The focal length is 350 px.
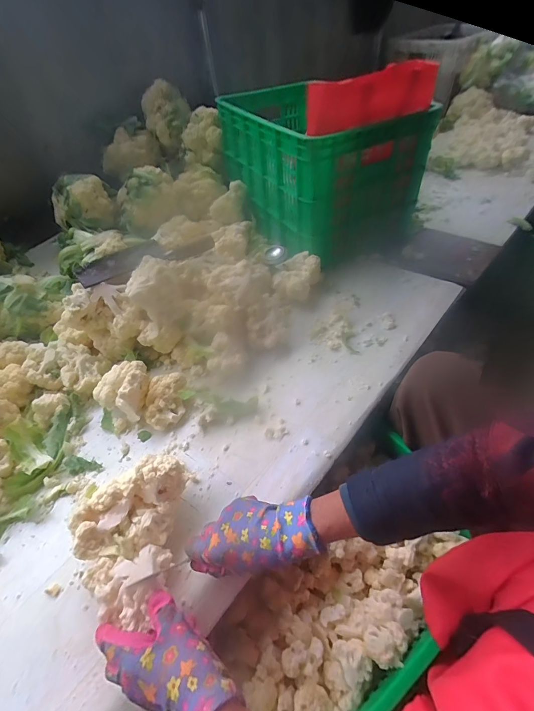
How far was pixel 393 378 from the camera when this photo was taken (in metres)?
0.624

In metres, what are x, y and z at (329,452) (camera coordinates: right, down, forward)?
(0.097, 0.150, 0.534)

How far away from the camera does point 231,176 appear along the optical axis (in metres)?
1.038

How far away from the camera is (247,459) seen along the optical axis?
21.30 inches

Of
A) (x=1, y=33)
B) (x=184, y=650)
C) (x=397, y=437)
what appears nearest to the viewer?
(x=184, y=650)

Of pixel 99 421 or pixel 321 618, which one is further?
pixel 99 421

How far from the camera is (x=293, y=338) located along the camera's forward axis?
0.683 meters

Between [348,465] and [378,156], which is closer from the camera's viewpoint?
[348,465]

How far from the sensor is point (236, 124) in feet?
2.884

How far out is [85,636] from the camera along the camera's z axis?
1.327 ft

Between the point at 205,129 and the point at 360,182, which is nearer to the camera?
the point at 360,182

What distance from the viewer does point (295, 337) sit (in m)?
0.687

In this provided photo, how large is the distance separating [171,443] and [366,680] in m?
0.401

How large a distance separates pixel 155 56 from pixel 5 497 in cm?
135.3

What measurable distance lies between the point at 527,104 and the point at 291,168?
1.378 meters

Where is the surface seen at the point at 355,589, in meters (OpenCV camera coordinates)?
(0.131, 0.350, 0.515)

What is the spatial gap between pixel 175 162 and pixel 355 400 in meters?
0.941

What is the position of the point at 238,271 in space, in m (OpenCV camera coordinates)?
(-0.054, -0.161, 0.656)

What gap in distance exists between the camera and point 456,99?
1.423 meters

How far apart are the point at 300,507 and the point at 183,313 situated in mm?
426

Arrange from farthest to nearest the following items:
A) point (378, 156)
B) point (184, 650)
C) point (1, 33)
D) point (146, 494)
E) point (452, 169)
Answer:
point (452, 169), point (1, 33), point (378, 156), point (146, 494), point (184, 650)

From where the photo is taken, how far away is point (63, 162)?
3.515ft

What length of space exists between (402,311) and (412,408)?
288 mm
